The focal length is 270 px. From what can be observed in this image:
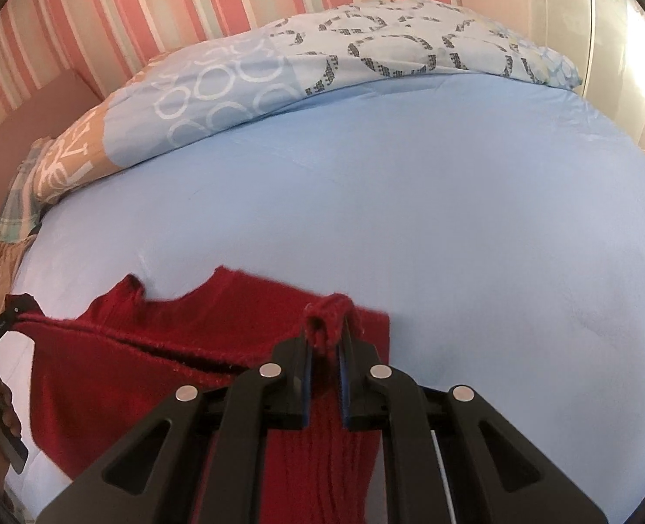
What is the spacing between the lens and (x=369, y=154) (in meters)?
0.330

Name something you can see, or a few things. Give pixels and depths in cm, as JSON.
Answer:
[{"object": "patterned duvet", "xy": [276, 75], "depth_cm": 39.9}]

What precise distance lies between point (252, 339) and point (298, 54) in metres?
0.483

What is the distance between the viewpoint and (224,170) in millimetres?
386

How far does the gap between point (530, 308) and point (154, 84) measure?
30.15 inches

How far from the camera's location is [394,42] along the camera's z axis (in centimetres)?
37.4

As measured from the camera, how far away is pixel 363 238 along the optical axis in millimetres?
259

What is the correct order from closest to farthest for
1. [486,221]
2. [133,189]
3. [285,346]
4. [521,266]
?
[285,346] → [521,266] → [486,221] → [133,189]

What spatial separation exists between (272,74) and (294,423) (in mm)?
518

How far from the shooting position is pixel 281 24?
0.501m

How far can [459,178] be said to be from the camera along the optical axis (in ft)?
0.906

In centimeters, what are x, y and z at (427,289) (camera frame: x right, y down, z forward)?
(9.0, 2.3, 21.7)

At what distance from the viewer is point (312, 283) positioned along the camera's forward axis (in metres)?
0.244

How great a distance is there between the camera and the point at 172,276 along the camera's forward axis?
284 mm

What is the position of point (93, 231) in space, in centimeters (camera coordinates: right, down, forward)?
(-47.1, -5.8, 40.2)

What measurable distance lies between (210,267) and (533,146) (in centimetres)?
47.2

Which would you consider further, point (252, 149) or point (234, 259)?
point (252, 149)
